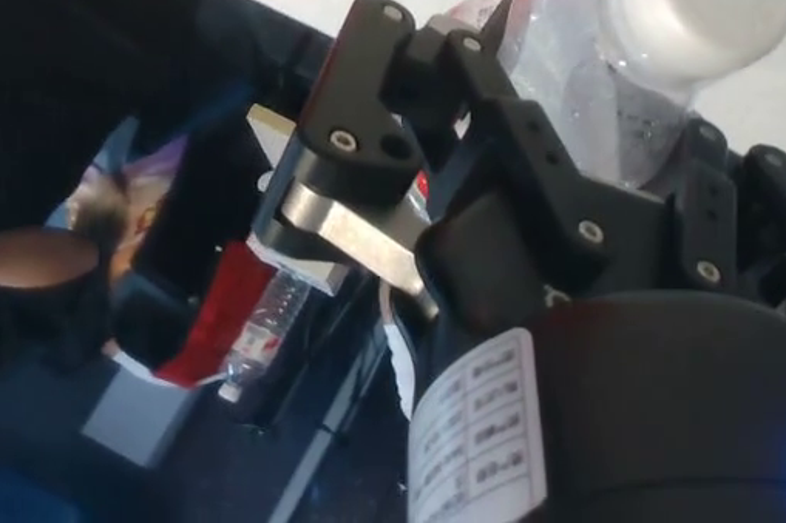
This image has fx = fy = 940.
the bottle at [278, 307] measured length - 0.2 m.
